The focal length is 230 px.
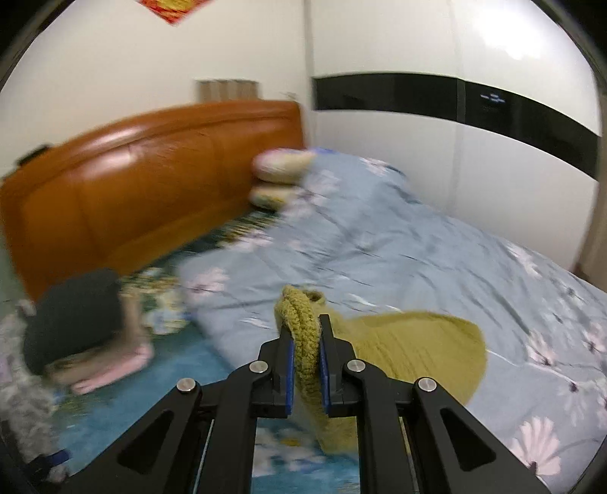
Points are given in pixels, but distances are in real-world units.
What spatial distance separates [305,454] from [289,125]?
1.454 metres

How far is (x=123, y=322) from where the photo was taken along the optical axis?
43.1 cm

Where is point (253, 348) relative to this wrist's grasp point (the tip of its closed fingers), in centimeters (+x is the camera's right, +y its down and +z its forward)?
(-10.5, 14.6, 32.7)

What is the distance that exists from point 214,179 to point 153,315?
0.658 metres

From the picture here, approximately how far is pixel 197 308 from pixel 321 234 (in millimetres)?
418

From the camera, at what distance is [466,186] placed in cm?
100.6

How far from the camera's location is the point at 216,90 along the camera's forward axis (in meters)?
0.920

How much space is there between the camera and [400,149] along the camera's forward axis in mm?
1197

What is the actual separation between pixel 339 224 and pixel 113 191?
0.846 m

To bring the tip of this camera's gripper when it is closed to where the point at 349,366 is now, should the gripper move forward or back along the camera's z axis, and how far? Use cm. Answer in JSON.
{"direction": "back", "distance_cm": 5.1}

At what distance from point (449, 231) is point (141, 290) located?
3.998 feet

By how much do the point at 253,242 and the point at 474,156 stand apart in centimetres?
119.9

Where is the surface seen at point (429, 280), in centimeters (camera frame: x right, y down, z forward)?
(36.1, 5.6, 59.8)

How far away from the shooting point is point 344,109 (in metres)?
1.317

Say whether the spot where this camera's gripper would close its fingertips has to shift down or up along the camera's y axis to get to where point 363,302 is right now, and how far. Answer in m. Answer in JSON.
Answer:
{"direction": "down", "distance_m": 0.061}

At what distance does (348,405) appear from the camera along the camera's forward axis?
65 millimetres

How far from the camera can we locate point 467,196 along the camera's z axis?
1.020 meters

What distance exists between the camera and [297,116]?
125.0 centimetres

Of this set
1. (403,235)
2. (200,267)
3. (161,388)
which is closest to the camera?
(161,388)

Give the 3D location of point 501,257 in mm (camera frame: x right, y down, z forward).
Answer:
(756, -11, 655)

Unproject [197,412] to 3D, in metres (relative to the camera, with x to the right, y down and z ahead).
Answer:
(-0.034, 0.049, 0.058)

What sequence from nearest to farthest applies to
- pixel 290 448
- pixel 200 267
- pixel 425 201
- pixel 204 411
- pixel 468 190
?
pixel 204 411, pixel 290 448, pixel 200 267, pixel 468 190, pixel 425 201

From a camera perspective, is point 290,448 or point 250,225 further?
point 250,225

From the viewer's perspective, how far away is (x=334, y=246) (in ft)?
2.369

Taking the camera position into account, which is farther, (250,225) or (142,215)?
(250,225)

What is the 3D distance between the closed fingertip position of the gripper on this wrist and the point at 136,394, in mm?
493
